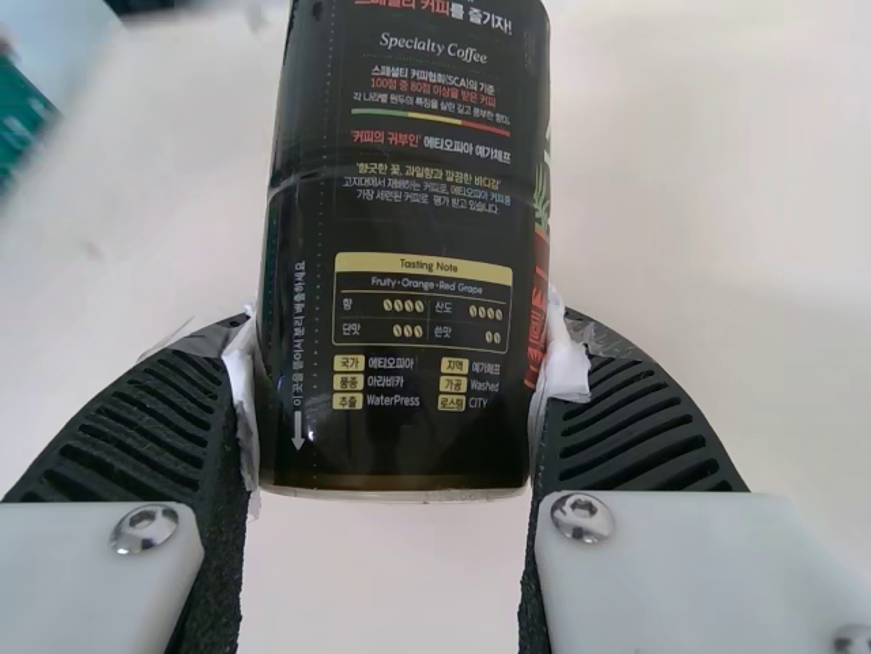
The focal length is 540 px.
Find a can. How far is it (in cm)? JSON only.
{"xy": [403, 282], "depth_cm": 9.2}
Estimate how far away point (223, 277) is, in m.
0.283
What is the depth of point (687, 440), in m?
0.080
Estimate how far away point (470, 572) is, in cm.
19.1
